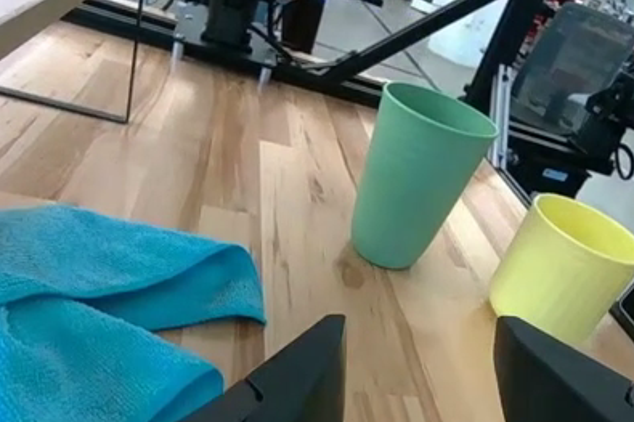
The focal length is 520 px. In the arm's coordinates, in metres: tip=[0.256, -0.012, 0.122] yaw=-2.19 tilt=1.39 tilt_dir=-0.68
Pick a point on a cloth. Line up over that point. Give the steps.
Cloth: pixel (42, 320)
Where the gripper would land: below the picture
Error right in the picture ≈ -0.124 m
Error up in the picture ≈ 0.086 m
Picture right, in the arm's axes = (cos(yaw), sin(yaw)) = (cos(-2.19), sin(-2.19)) = (-0.580, -0.814)
Picture up, in the arm's axes = (-sin(yaw), cos(yaw)) = (0.814, -0.580)
Move = error right × picture right + error up × picture up = -0.124 × (-0.580, -0.814) + 0.086 × (0.814, -0.580) = (0.142, 0.051) m
New position = tip + move = (0.256, -0.012) + (0.142, 0.051) = (0.398, 0.039) m
Distance to move = √(0.142² + 0.051²) = 0.151 m
Lined up already (within 0.02 m)? 0.151 ≥ 0.02, so no
